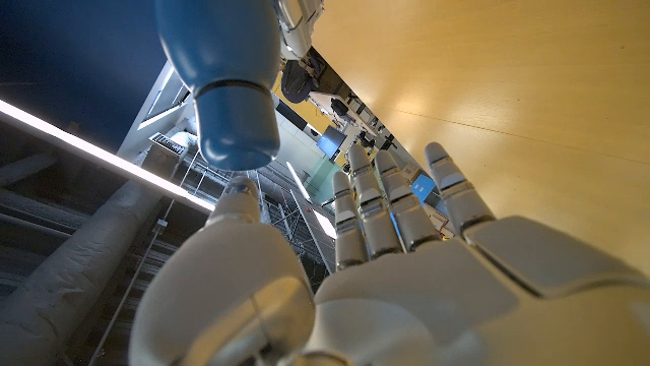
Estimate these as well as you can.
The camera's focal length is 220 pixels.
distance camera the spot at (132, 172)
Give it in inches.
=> 100.1
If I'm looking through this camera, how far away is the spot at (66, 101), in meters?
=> 3.340
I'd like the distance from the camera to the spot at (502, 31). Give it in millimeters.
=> 330
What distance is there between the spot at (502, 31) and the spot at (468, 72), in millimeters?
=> 119
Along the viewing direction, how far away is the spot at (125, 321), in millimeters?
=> 2247
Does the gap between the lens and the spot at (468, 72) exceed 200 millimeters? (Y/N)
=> Y
